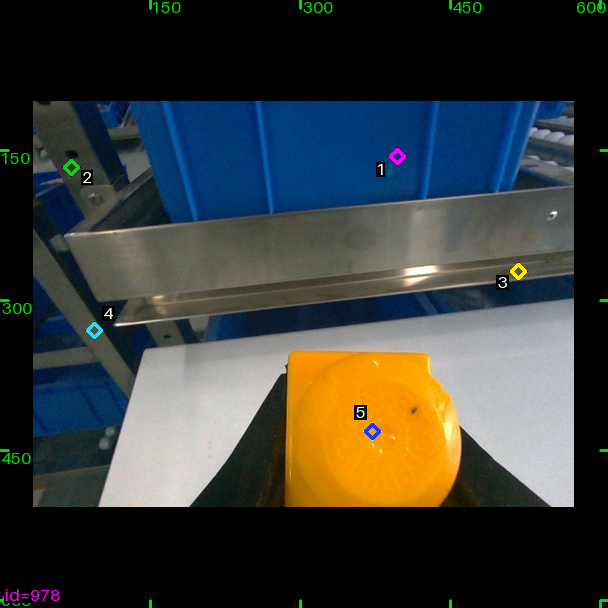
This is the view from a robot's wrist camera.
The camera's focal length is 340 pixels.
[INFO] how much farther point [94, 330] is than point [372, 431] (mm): 435
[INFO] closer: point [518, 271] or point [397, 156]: point [397, 156]
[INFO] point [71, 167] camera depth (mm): 382
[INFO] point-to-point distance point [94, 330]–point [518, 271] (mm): 561
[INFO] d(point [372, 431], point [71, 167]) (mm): 464
